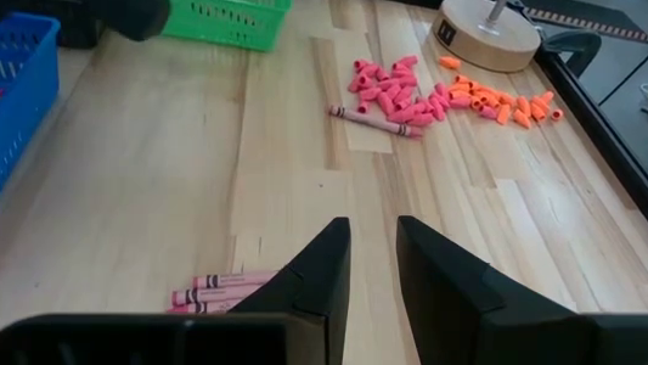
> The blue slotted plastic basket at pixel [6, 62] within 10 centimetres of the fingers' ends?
No.
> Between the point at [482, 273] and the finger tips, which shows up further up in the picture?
The finger tips.
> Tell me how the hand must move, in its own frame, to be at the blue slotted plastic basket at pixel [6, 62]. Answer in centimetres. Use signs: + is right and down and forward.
-26.6, -2.3, 20.9
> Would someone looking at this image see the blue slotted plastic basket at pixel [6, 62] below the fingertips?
No.
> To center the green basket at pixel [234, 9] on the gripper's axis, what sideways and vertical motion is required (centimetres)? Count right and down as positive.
-11.4, -6.1
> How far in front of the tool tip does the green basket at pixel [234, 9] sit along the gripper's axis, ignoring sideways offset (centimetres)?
30.7
